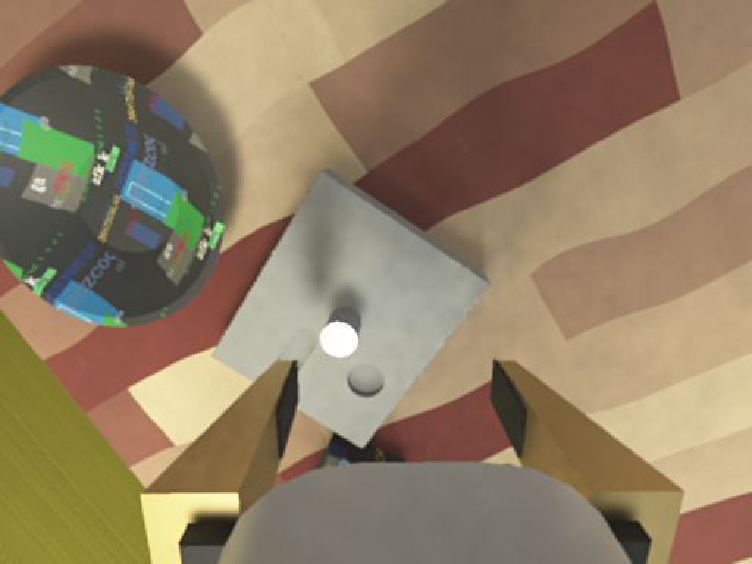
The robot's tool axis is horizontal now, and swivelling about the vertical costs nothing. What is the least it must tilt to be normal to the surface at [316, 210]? approx. 90 deg
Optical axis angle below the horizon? approx. 73 deg
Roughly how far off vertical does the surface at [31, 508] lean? approx. 0 deg
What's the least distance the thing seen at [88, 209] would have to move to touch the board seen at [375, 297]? approx. 19 millimeters
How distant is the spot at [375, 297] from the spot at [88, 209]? approx. 143 millimeters
